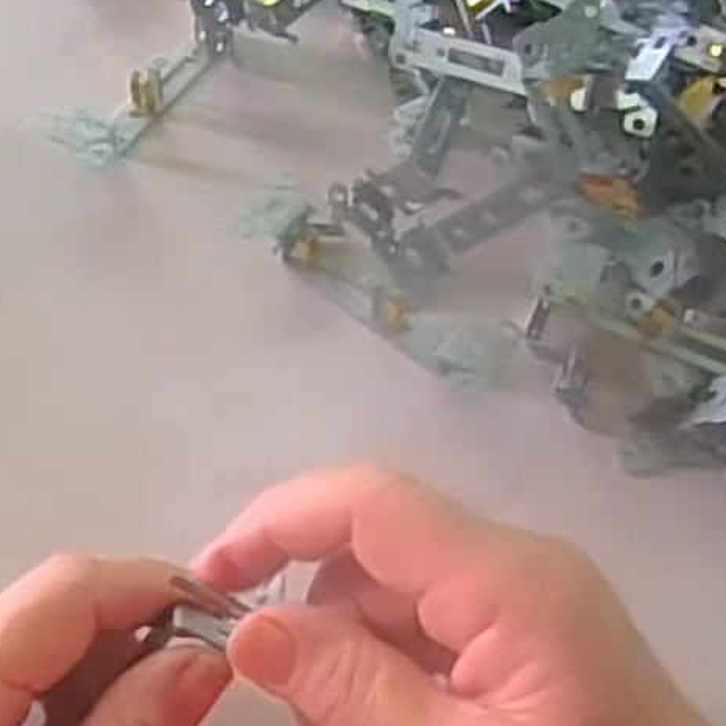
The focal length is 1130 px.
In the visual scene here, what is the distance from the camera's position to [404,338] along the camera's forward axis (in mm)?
397

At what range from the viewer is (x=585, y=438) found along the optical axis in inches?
15.18

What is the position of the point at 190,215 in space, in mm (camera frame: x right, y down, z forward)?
(-63, -54, 414)

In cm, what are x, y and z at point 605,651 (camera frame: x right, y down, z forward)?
(5.4, 6.4, 25.7)

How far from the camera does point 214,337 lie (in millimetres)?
398

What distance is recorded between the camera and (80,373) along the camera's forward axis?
397mm

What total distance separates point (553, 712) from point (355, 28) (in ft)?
0.97

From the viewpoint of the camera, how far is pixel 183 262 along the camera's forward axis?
0.41 metres

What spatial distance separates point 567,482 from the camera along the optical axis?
379 mm

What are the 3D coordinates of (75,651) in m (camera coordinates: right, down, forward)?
(-0.069, 0.069, 0.276)

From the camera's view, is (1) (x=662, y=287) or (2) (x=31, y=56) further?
(2) (x=31, y=56)

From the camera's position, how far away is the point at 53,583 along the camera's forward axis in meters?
0.28

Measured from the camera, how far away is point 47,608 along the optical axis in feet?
0.90

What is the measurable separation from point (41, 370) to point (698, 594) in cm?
23.5

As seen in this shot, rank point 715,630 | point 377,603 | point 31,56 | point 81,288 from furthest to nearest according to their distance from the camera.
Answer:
1. point 31,56
2. point 81,288
3. point 715,630
4. point 377,603

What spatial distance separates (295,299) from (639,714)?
0.637 ft

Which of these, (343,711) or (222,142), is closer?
(343,711)

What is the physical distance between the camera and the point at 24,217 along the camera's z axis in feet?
1.37

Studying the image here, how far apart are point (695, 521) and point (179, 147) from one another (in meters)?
0.23

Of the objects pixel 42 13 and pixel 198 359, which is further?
pixel 42 13

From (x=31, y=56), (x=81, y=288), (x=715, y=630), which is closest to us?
(x=715, y=630)

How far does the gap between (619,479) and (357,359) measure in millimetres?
97

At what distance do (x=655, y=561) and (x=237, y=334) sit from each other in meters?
0.16
